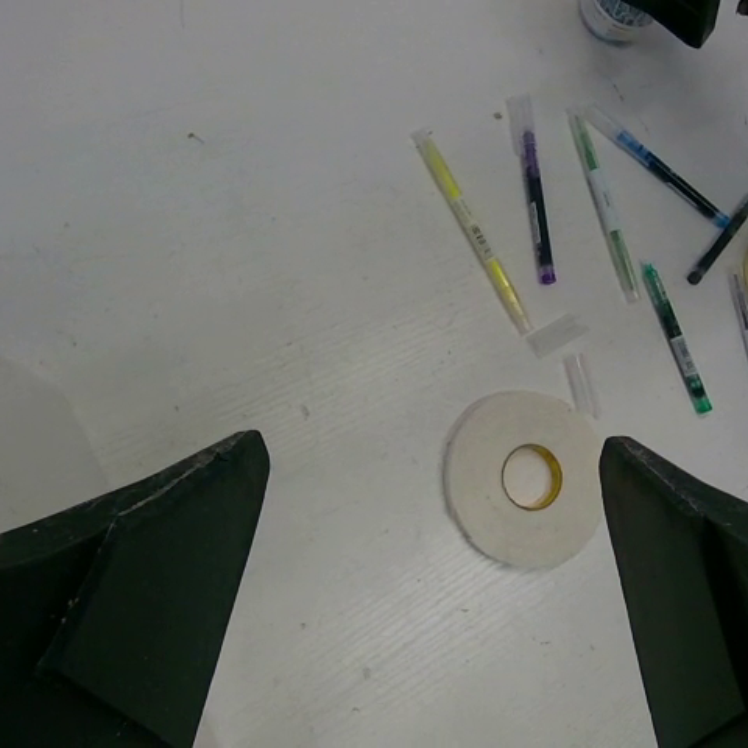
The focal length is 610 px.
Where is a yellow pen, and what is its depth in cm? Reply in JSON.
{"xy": [435, 162], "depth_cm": 41.3}
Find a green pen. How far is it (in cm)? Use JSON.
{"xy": [659, 299], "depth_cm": 45.1}
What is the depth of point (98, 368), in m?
0.327
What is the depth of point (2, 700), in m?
0.067
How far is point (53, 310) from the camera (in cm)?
32.5
